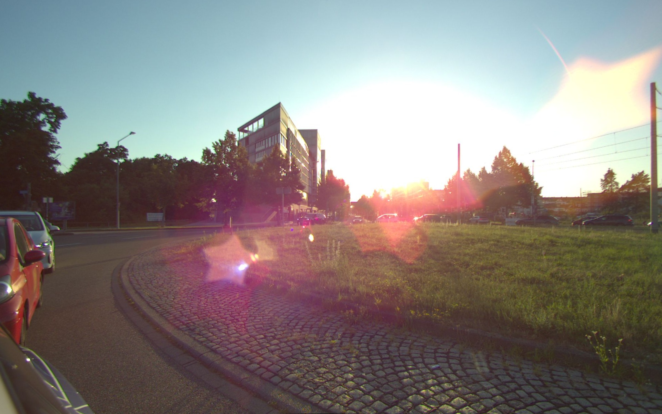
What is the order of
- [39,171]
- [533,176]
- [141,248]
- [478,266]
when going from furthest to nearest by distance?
[533,176]
[39,171]
[141,248]
[478,266]

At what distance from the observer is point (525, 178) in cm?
6510

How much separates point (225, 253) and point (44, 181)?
137 ft

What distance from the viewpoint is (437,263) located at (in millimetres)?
7530

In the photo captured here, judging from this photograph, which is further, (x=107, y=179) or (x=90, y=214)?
(x=107, y=179)

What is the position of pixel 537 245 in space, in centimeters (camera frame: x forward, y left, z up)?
(1082, -666, -120)

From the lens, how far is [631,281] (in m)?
5.57

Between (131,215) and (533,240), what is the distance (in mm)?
65109

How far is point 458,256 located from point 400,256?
1.46 m

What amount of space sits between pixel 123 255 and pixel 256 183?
3791cm

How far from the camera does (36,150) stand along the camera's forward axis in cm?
3985

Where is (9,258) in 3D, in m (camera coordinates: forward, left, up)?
(3.68, 3.38, -0.55)

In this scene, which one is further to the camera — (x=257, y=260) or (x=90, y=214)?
(x=90, y=214)

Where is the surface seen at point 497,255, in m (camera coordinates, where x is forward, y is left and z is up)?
(8.94, -4.45, -1.25)

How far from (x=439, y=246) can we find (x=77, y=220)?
54748mm

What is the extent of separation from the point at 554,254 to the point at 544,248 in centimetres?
85

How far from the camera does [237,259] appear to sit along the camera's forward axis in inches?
353

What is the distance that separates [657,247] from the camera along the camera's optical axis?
9672mm

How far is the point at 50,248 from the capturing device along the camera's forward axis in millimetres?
8389

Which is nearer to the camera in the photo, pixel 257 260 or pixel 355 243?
pixel 257 260

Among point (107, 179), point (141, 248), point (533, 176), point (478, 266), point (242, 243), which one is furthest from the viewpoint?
point (107, 179)

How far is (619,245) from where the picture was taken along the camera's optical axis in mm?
10550

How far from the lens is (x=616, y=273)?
20.3 ft
